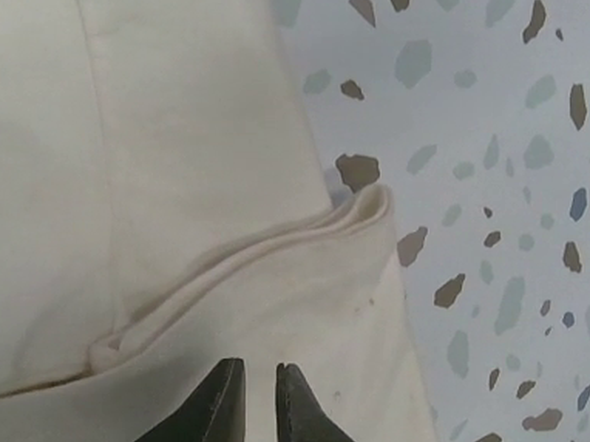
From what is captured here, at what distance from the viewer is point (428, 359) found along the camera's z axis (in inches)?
9.73

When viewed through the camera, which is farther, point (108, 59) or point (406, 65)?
point (406, 65)

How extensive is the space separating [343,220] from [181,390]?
0.076 metres

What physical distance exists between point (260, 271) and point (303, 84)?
0.066m

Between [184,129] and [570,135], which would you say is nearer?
[184,129]

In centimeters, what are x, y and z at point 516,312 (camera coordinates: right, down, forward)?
(10.2, 4.2, 27.4)

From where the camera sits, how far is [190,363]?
0.573 feet

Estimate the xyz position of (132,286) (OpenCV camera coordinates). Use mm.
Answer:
(-45, 18, 165)

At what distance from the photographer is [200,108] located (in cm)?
17.2

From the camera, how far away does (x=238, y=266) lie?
17.8 centimetres

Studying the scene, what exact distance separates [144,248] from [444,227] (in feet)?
0.422

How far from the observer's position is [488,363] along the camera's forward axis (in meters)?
0.267

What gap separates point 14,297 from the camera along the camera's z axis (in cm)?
14.7

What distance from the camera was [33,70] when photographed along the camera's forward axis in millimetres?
148

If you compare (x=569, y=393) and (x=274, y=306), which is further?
(x=569, y=393)

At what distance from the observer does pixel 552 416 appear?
29.7 centimetres

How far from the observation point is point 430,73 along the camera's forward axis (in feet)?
0.764

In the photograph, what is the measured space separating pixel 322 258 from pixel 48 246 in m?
0.083

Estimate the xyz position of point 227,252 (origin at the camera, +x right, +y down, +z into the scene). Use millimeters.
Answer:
(-20, 10, 179)

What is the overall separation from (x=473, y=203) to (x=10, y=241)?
0.587 feet

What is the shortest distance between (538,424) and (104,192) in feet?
0.794

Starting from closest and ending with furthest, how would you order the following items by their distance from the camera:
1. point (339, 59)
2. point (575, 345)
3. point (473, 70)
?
1. point (339, 59)
2. point (473, 70)
3. point (575, 345)

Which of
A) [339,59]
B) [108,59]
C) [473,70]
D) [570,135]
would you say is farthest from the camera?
[570,135]
